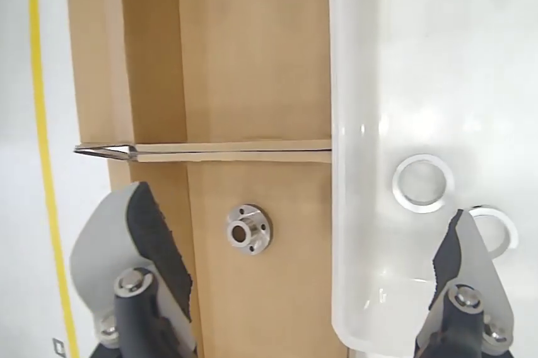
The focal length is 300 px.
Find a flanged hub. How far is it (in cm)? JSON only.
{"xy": [246, 229], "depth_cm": 30.8}
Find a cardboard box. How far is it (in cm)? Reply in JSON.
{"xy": [250, 50], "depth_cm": 30.0}
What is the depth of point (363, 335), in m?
0.21
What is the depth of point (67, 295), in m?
1.73
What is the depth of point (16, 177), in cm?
171.6
